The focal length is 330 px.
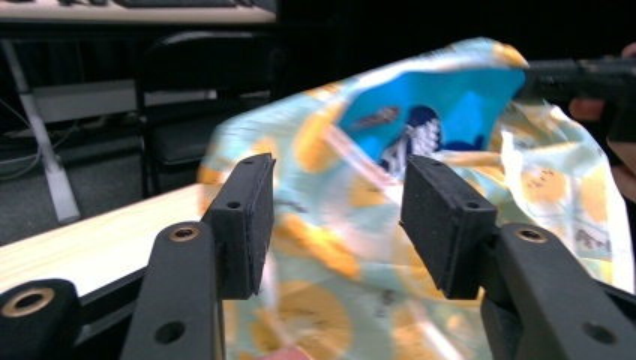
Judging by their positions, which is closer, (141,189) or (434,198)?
(434,198)

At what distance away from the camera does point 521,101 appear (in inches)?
9.42

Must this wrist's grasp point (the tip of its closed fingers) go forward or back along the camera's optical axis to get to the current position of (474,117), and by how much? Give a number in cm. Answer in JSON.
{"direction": "forward", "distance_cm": 12.3}

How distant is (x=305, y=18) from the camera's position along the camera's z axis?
1.224m

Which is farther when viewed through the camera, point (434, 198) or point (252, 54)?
point (252, 54)

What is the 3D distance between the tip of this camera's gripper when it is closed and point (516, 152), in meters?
0.176

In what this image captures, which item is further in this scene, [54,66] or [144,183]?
[54,66]

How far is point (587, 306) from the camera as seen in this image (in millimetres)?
50

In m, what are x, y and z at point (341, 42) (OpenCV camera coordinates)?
(0.092, -0.540, 1.275)

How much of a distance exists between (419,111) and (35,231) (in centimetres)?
150.6

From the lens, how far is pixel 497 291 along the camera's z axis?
0.069 m

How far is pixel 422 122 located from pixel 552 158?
9.1 cm

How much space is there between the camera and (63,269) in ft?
1.152

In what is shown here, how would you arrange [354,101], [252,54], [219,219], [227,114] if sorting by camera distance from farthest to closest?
[227,114], [252,54], [354,101], [219,219]

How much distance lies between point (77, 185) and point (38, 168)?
23.9cm

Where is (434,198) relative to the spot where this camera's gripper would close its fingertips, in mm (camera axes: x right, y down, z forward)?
(21, -3, -29)

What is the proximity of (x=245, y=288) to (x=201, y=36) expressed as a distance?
0.823m

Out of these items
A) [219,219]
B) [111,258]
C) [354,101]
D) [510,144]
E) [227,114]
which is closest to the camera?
[219,219]

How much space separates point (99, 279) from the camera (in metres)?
0.339

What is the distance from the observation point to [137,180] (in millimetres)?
1520

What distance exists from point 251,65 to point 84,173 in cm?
111.1

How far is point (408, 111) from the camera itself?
0.200 m

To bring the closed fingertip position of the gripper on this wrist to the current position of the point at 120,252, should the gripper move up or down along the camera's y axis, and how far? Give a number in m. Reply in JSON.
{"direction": "down", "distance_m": 0.077}

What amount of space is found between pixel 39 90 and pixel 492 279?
1.704 metres

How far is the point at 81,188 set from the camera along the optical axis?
142.6 cm

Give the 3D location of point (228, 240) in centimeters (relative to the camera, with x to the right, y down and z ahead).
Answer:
(-2.1, 1.4, 7.8)

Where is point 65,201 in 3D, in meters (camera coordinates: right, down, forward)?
(-1.014, 0.086, 1.297)
